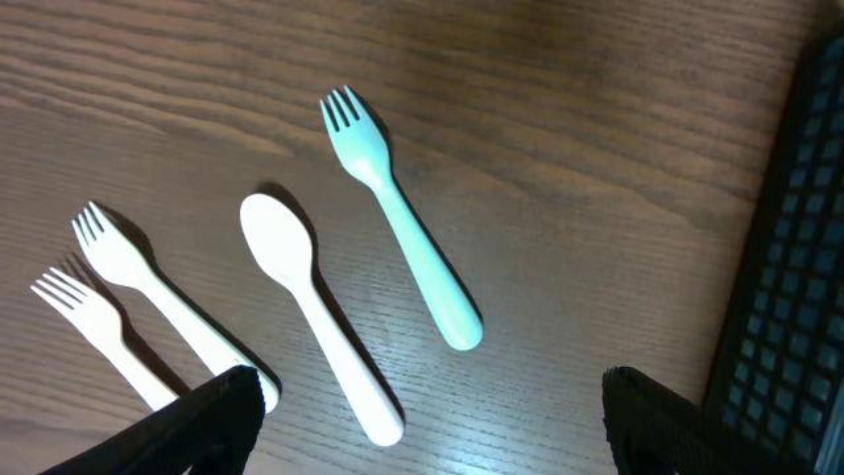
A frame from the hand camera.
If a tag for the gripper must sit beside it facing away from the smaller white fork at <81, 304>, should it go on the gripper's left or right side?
Right.
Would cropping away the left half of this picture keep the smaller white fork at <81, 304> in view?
No.
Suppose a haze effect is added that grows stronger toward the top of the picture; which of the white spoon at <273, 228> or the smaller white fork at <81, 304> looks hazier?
The white spoon.
